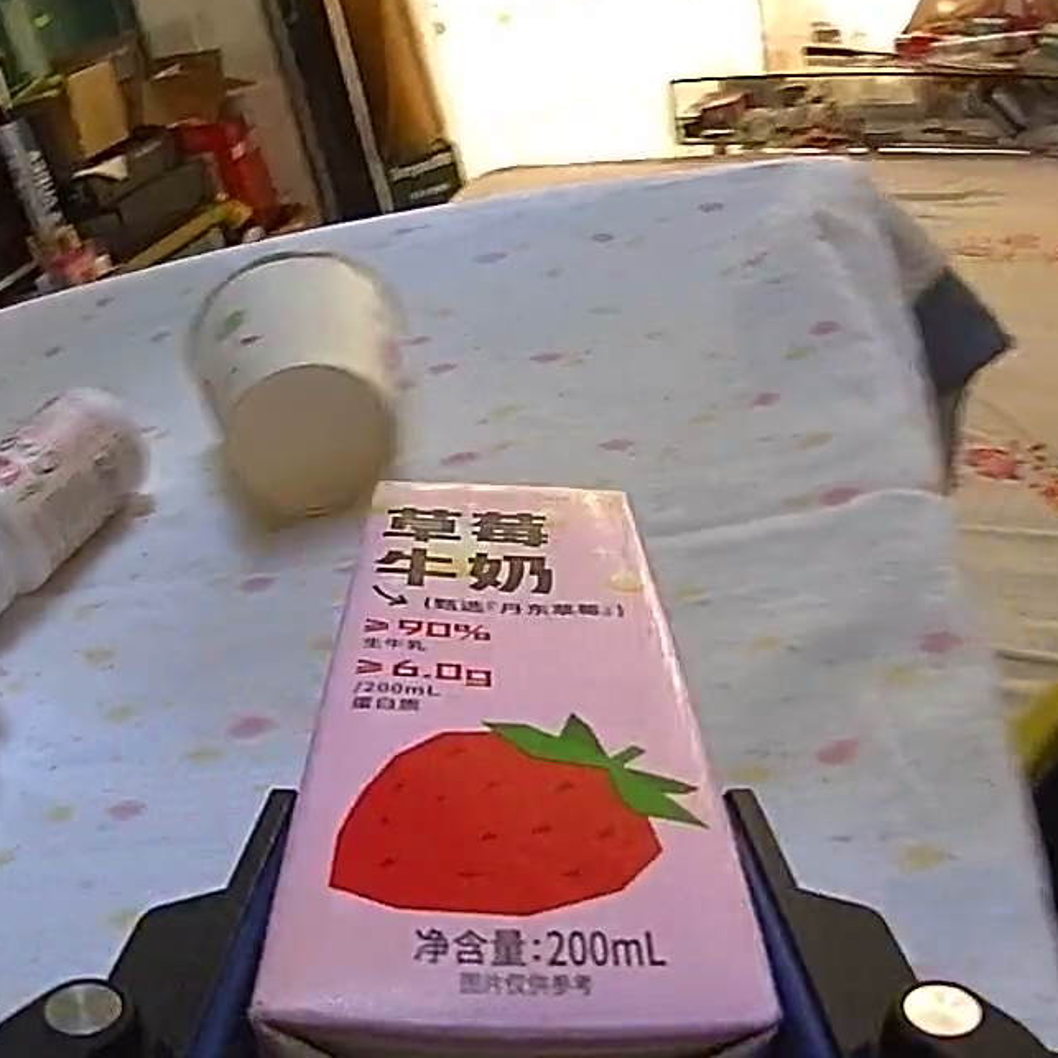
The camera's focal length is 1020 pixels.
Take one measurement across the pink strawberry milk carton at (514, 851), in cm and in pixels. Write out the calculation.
True size: about 4.5 cm
Edges: (288, 843), (738, 860)
Size in pixels = sqrt((738 - 288)^2 + (860 - 843)^2) = 450 px
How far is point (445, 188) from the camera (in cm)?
272.0
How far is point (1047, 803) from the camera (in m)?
0.262
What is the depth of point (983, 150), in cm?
202.9
